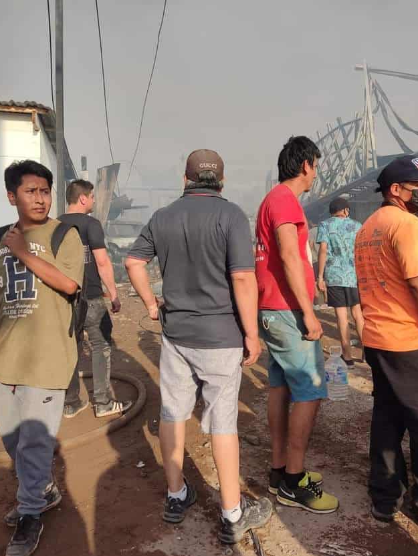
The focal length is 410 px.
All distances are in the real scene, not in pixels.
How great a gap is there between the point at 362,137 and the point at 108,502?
31.7 m

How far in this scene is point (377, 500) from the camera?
2.63m

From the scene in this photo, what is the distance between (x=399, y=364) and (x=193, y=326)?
4.09ft

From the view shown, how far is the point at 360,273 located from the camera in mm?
2747

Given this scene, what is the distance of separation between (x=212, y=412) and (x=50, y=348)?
101 centimetres

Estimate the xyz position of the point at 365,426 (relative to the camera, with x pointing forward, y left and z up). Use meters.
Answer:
(3.91, -1.46, -1.40)

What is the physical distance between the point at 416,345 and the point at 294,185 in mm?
1247

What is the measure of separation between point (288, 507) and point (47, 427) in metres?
1.62

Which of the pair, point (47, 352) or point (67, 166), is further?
point (67, 166)

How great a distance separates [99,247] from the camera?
4068mm

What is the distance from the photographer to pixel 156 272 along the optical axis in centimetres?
1824

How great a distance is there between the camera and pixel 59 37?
8.32m

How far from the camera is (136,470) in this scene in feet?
10.7

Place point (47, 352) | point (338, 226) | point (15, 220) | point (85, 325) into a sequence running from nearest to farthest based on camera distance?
point (47, 352) → point (85, 325) → point (338, 226) → point (15, 220)

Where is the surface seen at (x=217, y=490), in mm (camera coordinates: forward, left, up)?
(2927, -56, -1498)

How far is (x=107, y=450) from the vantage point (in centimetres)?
361

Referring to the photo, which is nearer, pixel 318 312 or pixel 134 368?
pixel 134 368

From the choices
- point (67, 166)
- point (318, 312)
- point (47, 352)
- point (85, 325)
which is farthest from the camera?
point (67, 166)

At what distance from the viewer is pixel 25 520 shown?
7.82 ft

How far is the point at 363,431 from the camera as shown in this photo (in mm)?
3822

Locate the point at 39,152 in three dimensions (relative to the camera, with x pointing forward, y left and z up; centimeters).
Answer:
(816, 337, 250)

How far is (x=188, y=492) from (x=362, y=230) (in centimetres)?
208

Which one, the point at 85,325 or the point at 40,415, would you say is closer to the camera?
the point at 40,415
